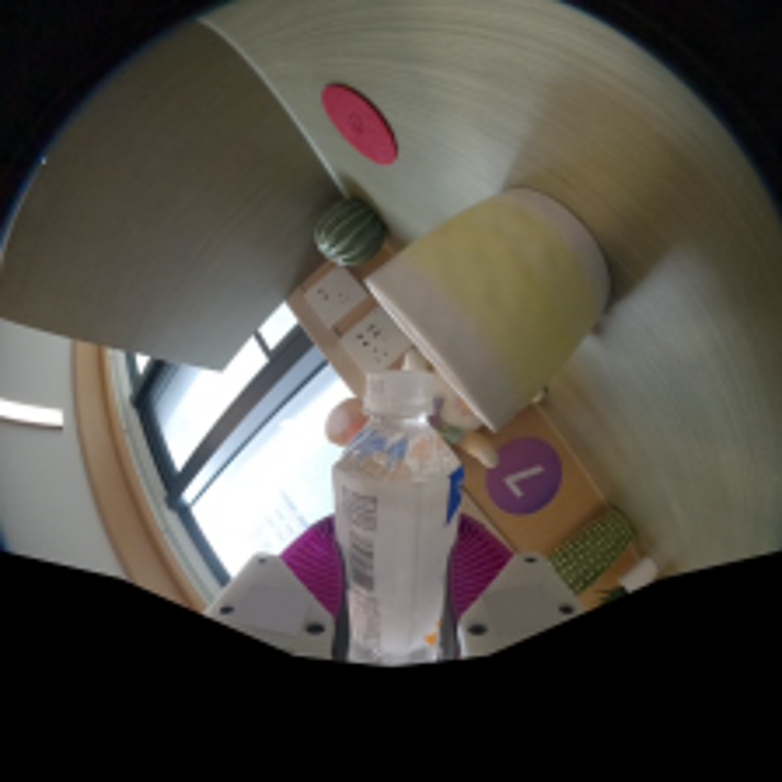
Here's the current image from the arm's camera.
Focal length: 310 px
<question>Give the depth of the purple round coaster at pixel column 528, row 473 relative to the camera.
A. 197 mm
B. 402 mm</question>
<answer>B</answer>
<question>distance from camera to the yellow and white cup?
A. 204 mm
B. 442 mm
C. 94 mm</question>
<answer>C</answer>
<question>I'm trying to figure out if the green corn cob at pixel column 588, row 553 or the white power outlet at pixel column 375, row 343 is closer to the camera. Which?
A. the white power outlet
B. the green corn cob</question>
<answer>B</answer>
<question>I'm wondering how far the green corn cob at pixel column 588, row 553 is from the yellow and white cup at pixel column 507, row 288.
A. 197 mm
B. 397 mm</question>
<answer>B</answer>
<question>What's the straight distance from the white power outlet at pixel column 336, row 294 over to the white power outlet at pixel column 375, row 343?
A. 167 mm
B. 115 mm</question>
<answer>B</answer>
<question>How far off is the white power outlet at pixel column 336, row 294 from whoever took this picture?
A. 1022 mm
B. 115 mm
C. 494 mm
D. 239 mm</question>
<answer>C</answer>
